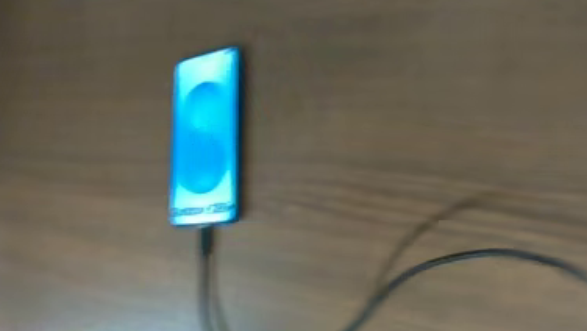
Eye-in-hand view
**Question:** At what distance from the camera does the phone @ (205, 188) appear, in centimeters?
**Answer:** 44.9 cm

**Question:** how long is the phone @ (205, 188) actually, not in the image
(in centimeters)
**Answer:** 15.6 cm

